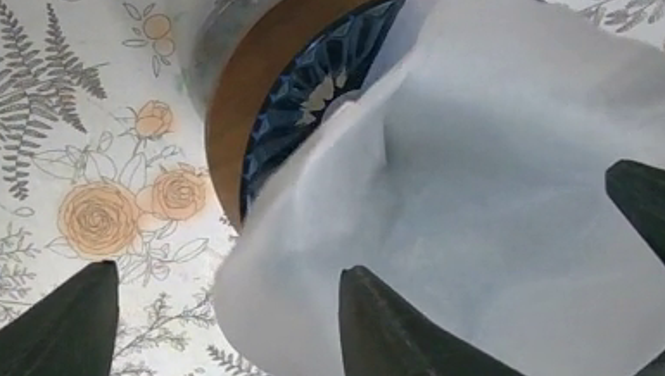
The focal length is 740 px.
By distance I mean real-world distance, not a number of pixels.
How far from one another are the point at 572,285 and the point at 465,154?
0.148 ft

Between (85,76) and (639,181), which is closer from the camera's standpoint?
(639,181)

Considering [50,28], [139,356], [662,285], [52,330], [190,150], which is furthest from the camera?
[139,356]

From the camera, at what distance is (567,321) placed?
0.183 m

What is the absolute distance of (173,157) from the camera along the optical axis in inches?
14.03

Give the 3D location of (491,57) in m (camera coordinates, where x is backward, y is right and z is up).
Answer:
(-0.139, 0.028, 0.024)

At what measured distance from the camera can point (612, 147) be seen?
0.155 metres

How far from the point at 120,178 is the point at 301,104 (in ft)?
0.688

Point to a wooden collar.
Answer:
(258, 88)

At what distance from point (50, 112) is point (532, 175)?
0.244 m

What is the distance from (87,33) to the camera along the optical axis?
32.8 cm

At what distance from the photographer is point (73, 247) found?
357 millimetres

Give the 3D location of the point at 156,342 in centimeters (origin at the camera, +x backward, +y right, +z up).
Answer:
(-38.4, -9.3, -8.1)

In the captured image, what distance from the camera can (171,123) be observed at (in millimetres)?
351

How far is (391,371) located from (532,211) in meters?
0.086

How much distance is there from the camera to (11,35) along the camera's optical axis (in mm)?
319

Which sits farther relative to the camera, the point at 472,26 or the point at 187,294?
the point at 187,294

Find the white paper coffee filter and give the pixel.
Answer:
(487, 209)

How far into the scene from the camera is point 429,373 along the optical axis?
0.091m
